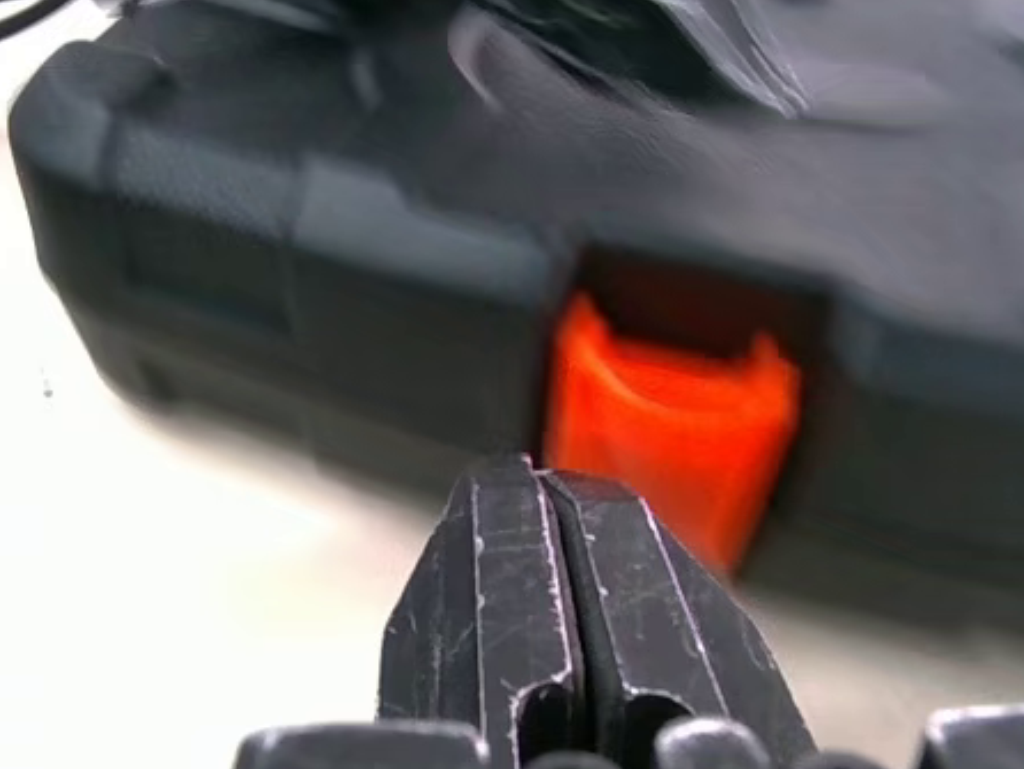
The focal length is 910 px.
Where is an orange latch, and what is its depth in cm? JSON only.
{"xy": [685, 428], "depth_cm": 11.6}
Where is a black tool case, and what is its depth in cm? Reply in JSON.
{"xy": [329, 237], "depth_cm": 12.7}
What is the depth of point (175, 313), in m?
0.147
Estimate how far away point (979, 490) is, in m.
0.114
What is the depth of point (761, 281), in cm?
11.2
